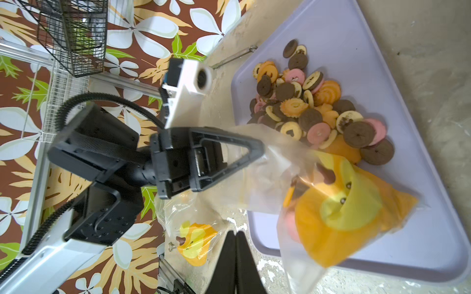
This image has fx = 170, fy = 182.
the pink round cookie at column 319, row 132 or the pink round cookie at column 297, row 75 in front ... the pink round cookie at column 319, row 132
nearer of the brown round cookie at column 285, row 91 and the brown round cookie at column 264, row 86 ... the brown round cookie at column 285, row 91
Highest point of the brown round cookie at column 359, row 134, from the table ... 1.8 centimeters
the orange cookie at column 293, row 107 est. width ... 3.1 centimeters
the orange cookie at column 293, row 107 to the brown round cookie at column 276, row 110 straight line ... 2.5 centimeters
